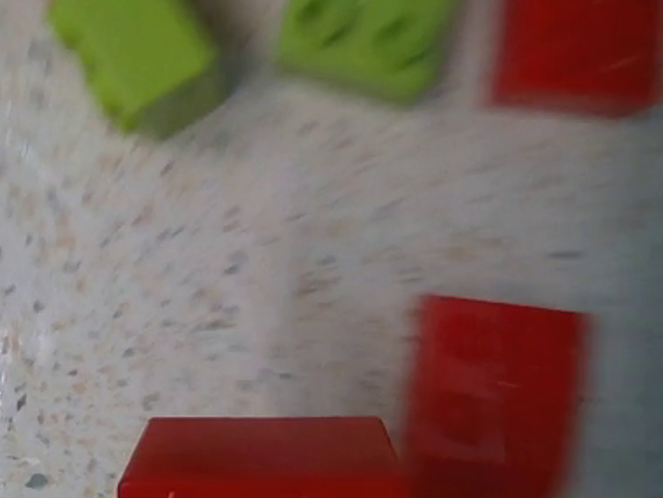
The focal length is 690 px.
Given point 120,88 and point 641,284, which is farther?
point 641,284

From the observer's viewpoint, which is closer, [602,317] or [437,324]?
[437,324]

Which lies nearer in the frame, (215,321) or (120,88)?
(120,88)

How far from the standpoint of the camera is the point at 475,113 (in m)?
0.16

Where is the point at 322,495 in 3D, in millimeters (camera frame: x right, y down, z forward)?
(-1, 26, 71)

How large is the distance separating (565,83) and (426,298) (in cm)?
5.3

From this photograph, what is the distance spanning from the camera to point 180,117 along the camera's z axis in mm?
145

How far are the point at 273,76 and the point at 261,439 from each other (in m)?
0.10

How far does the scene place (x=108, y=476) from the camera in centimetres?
15.2

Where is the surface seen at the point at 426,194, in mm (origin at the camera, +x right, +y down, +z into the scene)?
(21, -12, 160)

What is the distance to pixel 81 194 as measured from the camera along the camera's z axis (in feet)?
0.50

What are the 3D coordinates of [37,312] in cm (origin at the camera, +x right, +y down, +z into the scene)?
(-6.8, 1.5, 15.2)

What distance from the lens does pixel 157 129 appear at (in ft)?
0.47

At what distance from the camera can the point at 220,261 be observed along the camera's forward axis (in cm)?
15.6

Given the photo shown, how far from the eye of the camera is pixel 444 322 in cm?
14.1

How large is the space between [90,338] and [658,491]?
0.13 m

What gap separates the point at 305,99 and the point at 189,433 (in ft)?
0.31

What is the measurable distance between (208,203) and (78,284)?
3.5 centimetres

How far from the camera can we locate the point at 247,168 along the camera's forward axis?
0.16 metres

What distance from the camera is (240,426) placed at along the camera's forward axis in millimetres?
86

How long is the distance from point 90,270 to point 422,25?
0.09 m
